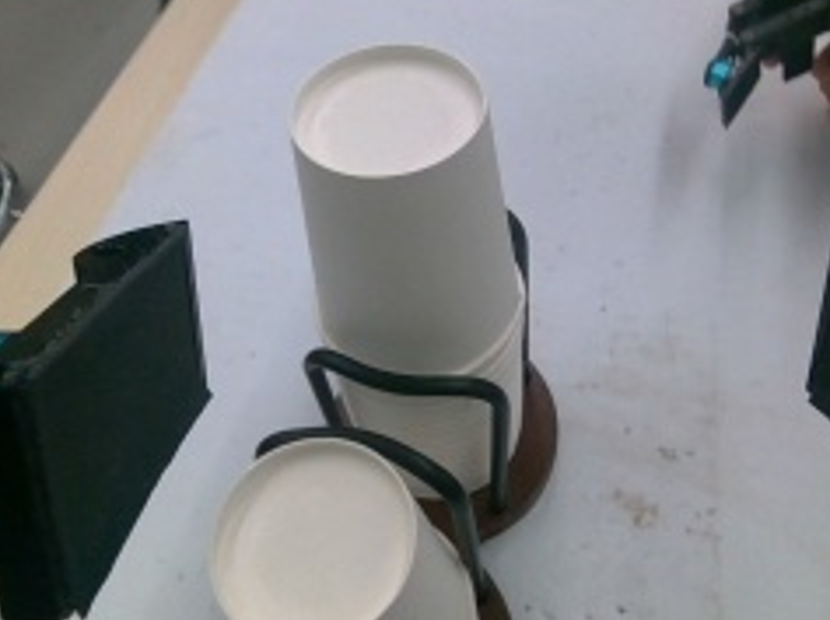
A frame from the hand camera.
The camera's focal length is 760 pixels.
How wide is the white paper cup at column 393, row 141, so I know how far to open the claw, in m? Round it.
0.06 m

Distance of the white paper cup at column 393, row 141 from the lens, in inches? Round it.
8 in

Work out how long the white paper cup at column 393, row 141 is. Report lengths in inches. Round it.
4 in

